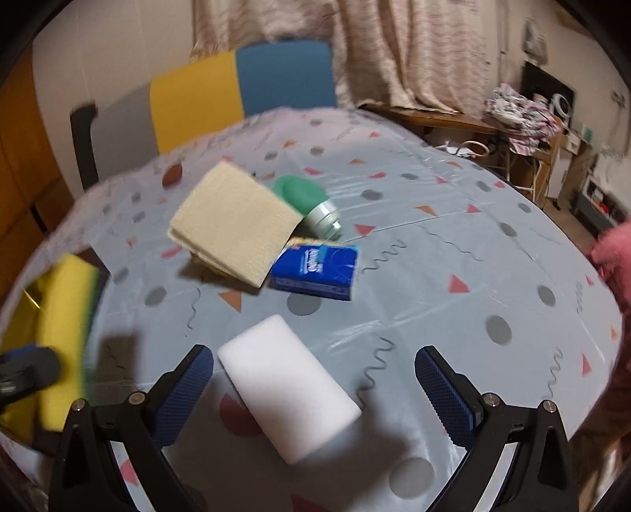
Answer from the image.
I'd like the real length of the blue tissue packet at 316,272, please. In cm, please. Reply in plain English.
close to 7.1 cm

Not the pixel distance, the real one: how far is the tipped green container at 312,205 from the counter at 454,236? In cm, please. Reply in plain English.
About 17.9 cm, straight-line.

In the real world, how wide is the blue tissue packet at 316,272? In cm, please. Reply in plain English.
It measures about 5.0 cm.

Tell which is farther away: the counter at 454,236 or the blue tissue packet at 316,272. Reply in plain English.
That would be the counter.

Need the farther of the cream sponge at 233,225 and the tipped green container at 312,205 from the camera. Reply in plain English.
the tipped green container

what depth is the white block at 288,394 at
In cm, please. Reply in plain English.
15.0 cm or so.

